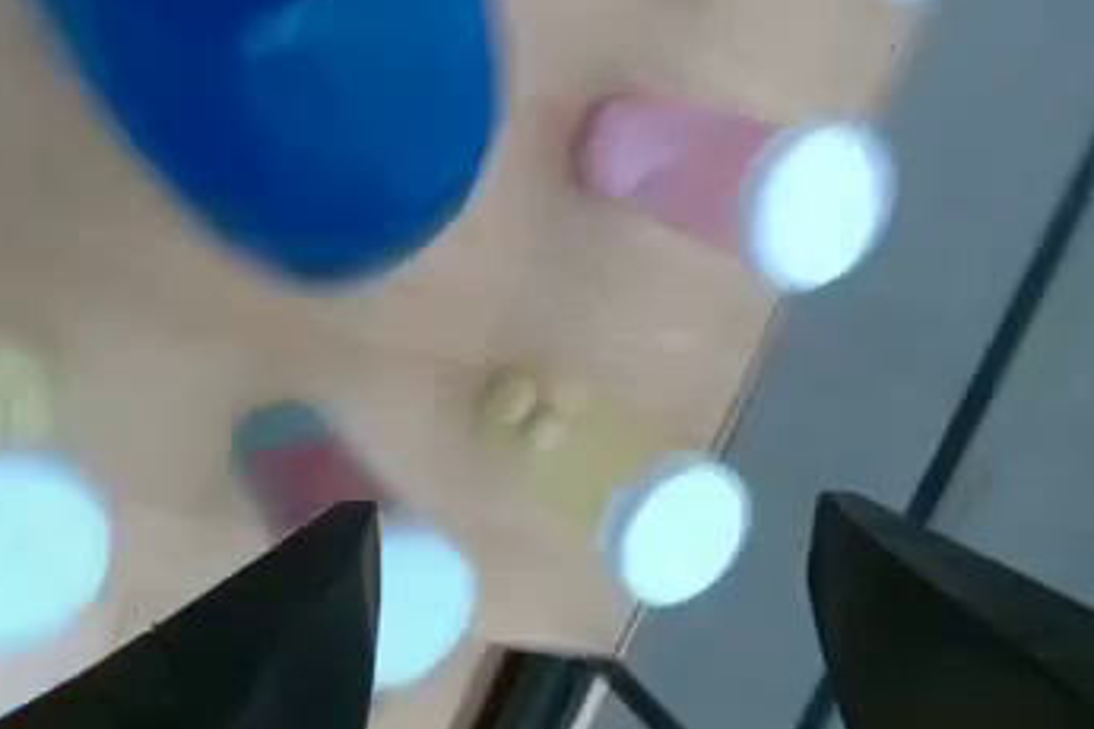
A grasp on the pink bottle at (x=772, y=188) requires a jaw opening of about 24 millimeters.
